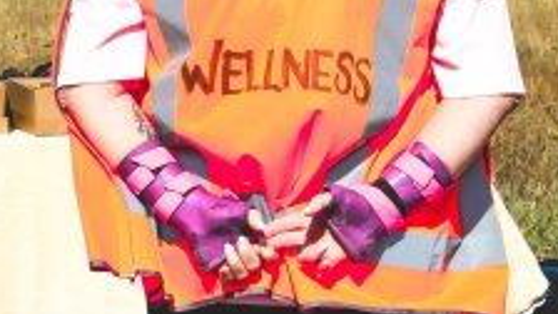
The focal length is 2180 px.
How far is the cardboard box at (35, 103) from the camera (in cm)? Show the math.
Endpoints: (8, 117), (63, 117)
Physical size ≈ 12.1 cm
Size in the image = 63 - 8 = 55 px
Depth = focal length × physical size / size in the image = 2180 × 12.1 / 55 = 479.6 cm
